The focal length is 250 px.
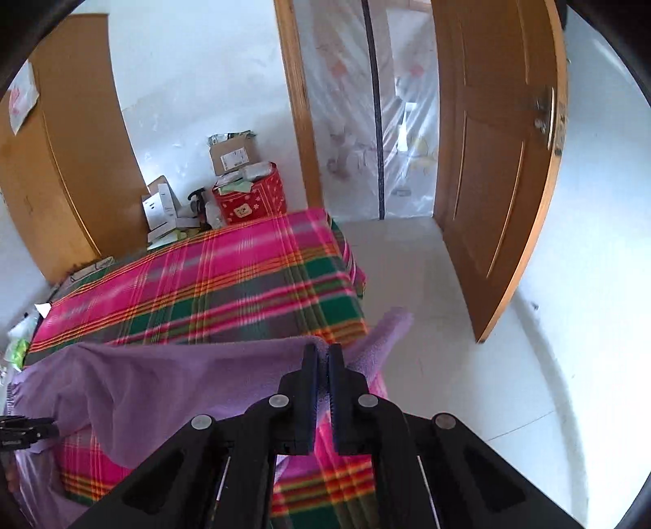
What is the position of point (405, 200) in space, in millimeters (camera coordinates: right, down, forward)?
(565, -585, 1575)

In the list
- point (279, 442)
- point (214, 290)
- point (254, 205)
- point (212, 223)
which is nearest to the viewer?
point (279, 442)

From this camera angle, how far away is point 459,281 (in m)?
1.161

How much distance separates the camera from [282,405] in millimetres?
76

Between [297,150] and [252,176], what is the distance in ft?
0.983

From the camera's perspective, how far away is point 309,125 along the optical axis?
102.2 cm

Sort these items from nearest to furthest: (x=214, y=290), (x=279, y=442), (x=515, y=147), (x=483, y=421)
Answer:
(x=279, y=442), (x=214, y=290), (x=515, y=147), (x=483, y=421)

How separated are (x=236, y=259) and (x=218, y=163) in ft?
2.968

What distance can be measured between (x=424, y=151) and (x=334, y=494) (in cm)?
169.2

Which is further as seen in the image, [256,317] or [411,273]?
[411,273]

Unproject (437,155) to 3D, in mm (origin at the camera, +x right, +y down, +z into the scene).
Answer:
(741, -847, 1342)

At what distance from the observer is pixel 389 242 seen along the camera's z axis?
1.474 meters

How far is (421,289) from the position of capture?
3.873 feet

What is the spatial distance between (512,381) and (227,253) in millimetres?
1094

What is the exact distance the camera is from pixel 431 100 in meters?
1.084

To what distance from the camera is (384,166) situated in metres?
1.421

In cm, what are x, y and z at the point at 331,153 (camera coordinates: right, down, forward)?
(4.9, -79.4, 135.4)

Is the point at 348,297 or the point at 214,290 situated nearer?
the point at 348,297

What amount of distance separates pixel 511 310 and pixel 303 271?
117.4cm

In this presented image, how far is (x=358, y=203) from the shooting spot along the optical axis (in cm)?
159.6

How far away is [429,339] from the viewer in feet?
3.194

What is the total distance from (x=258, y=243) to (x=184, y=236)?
103.8 centimetres
